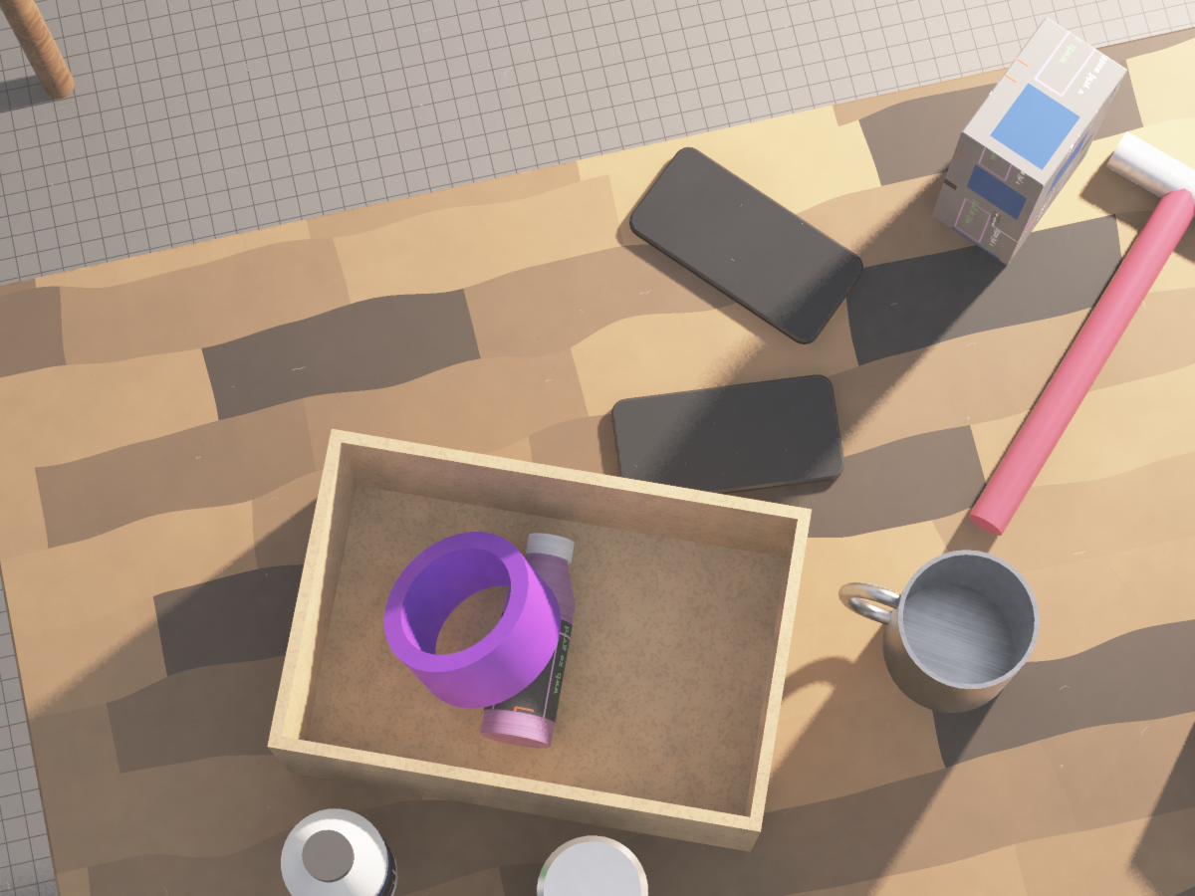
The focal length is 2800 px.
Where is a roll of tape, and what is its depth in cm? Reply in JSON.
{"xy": [443, 591], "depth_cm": 178.3}
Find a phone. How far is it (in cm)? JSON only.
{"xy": [732, 436], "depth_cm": 184.4}
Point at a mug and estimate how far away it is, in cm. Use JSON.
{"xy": [953, 628], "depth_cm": 181.7}
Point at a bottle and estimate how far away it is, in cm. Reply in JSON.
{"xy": [338, 857], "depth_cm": 165.4}
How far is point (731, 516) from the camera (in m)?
1.741
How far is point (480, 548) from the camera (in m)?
1.751
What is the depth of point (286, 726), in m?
1.697
